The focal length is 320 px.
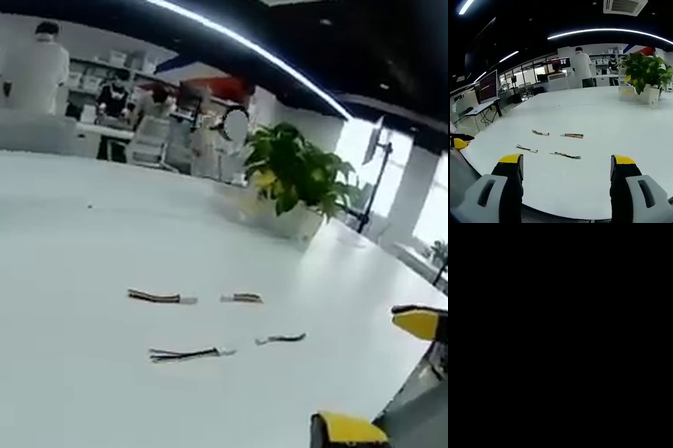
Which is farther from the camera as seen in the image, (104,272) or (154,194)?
(154,194)

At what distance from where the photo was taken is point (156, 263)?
1.539ft

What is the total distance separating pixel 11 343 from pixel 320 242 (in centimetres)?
103.5

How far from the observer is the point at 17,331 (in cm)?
22.4

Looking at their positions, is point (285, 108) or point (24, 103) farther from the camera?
point (285, 108)

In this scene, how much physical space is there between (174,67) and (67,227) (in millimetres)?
6391

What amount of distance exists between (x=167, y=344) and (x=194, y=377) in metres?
0.048

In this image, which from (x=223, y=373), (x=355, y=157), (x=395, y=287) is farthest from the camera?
(x=355, y=157)

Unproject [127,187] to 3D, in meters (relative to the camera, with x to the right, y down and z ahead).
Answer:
(-0.274, -0.108, 0.865)

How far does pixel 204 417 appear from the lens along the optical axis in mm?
225

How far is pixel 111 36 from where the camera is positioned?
5.237 meters

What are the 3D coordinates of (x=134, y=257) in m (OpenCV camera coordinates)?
(-0.135, 0.050, 0.458)

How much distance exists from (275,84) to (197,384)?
683.5cm

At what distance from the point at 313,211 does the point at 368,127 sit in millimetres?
5884

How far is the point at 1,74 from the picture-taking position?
2.012 meters

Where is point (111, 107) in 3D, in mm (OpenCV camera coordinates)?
(-1615, -1842, 4373)

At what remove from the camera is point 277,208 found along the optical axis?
0.889 meters

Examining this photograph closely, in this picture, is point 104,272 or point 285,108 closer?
point 104,272

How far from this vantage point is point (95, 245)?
44.8 centimetres

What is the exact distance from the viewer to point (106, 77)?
5.339 metres

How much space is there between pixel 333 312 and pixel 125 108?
4.683 meters

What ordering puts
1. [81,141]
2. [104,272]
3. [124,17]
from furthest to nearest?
[124,17] → [81,141] → [104,272]

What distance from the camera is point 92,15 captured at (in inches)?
171.98
